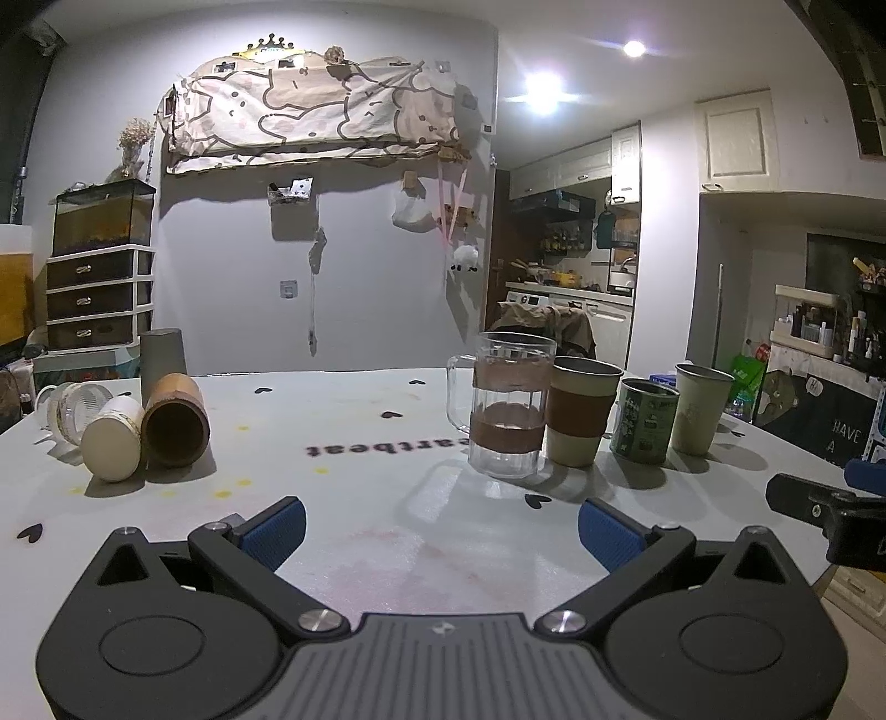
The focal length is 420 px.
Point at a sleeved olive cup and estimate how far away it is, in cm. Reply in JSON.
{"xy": [582, 415], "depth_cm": 39.3}
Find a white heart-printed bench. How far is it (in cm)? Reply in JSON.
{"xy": [386, 442], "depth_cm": 44.9}
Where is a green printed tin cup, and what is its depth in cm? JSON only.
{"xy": [646, 421], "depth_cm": 41.5}
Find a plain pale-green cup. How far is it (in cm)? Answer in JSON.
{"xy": [700, 407], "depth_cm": 42.9}
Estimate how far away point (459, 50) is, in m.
1.079
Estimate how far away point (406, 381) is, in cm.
69.5
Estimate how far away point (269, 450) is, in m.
0.406
